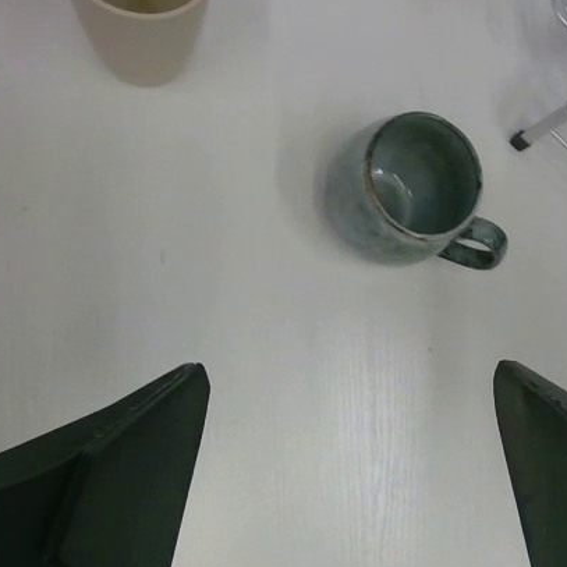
Prompt: If the breakable grey mug were knocked directly away from the beige tumbler, would it slide toward the left or right edge of the picture?
Response: right

Prompt: When shrinking the frame from the left edge only, which survives the crop longest, the breakable grey mug or the beige tumbler?
Response: the breakable grey mug

